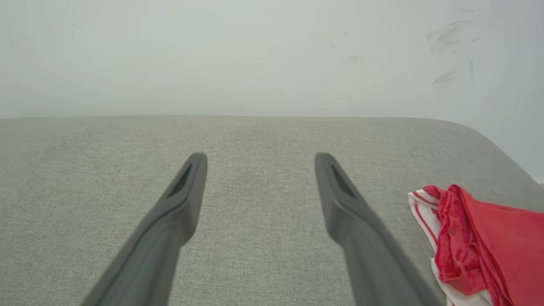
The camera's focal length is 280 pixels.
Out of the garment at 516,271 and point 89,271, the one further from the camera is point 89,271.
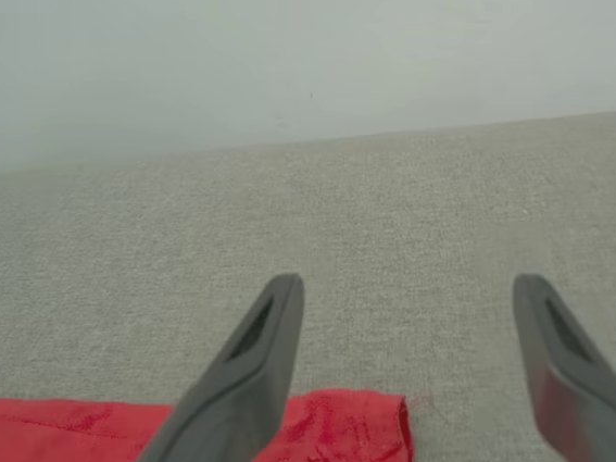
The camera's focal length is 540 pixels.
Out of the pale wall at 362,5 and point 127,228, the one further from the camera is the pale wall at 362,5.
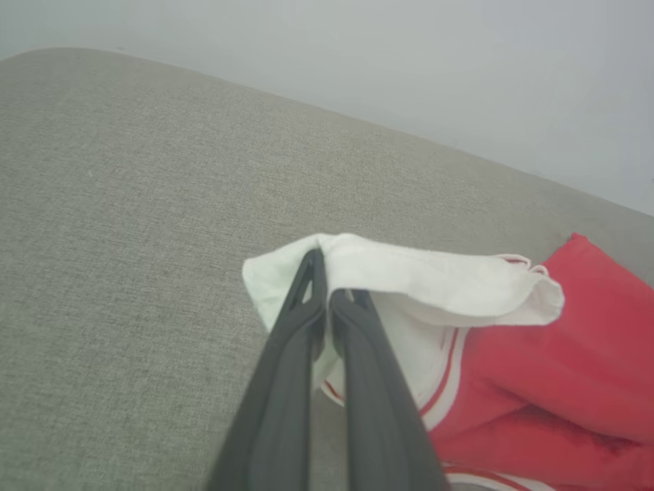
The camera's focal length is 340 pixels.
Out of point 160,281 and point 127,381, the one further from the camera is point 160,281.
